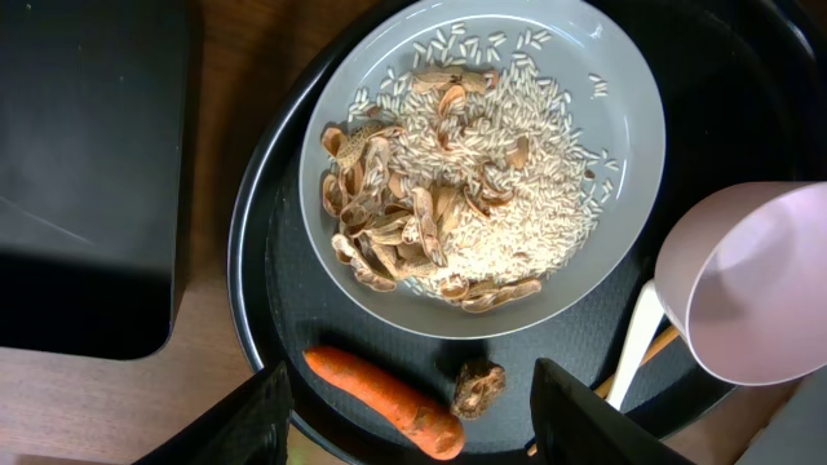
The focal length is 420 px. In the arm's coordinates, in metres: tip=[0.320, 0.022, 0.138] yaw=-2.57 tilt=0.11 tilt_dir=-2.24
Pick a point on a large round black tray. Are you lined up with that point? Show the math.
Large round black tray: at (733, 51)
Where the gripper would land: (386, 195)
Error right in the picture: about 0.181 m
Error up in the picture: about 0.069 m
Picture right, in the arm's axes = (cos(yaw), sin(yaw)) = (cos(-2.57), sin(-2.57)) = (-0.841, -0.541)
Picture up, in the arm's axes = (-sin(yaw), cos(yaw)) = (0.541, -0.841)
Move = error right * picture right + error up * picture up = 0.181 * (-0.841, -0.541) + 0.069 * (0.541, -0.841) = (-0.115, -0.156) m
Target = tip + move = (0.320, 0.022) + (-0.115, -0.156) = (0.205, -0.134) m
Length of the move = sqrt((-0.115)^2 + (-0.156)^2) = 0.194 m
Lined up (within 0.02 m)? 0.194 >= 0.02, so no
